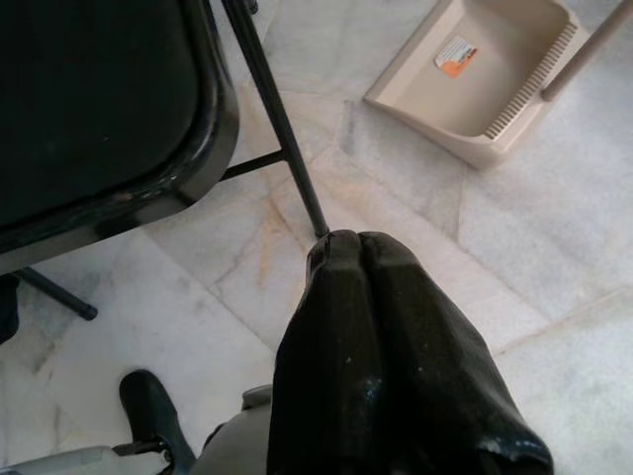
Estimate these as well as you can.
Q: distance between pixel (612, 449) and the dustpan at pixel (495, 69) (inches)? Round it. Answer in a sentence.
The distance of pixel (612, 449) from the dustpan at pixel (495, 69) is about 23in.
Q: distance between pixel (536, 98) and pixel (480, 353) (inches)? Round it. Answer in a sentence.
The distance of pixel (536, 98) from pixel (480, 353) is about 23in.
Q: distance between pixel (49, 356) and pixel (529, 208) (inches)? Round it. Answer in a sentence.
The distance of pixel (49, 356) from pixel (529, 208) is about 32in.
